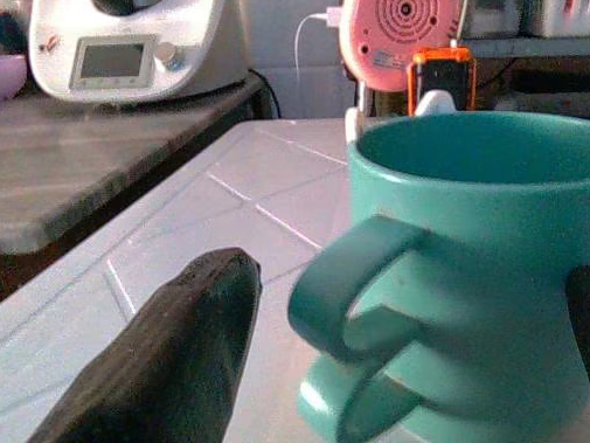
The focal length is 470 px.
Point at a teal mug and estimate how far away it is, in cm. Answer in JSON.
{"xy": [478, 206], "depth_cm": 9.8}
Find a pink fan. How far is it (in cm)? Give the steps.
Pixel: (395, 15)
Edge pixels: (340, 33), (455, 33)
Size in pixels = 455 - 340 = 115 px
Physical size ~ 13.0 cm
Depth = focal length * physical size / size in pixels = 470 * 13.0 / 115 = 53.1 cm
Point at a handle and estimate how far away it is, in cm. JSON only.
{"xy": [352, 402], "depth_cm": 10.4}
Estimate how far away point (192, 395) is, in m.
0.07
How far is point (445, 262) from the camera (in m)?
0.11
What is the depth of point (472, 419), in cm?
13.2
